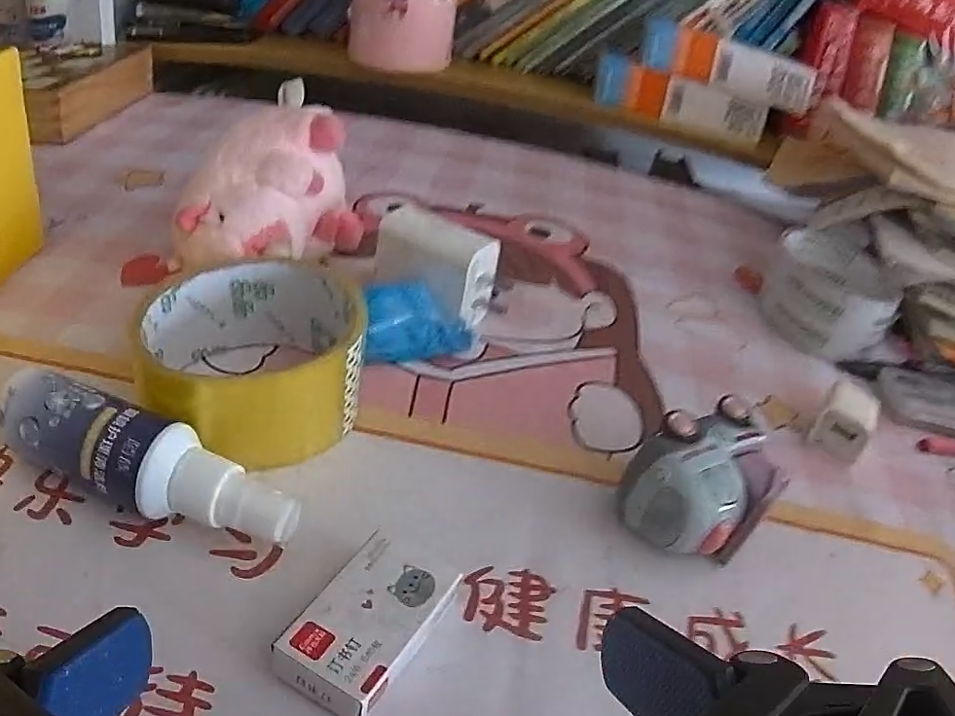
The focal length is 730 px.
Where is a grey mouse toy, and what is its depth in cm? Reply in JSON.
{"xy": [686, 491], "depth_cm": 21.6}
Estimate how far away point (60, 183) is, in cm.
42.5
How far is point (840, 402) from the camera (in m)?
0.273
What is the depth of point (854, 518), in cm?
25.6
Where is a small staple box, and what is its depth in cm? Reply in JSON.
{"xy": [365, 636], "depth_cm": 19.4}
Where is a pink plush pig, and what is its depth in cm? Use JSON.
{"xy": [269, 193], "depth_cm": 30.4}
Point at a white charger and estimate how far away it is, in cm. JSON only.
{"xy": [439, 261], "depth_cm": 30.5}
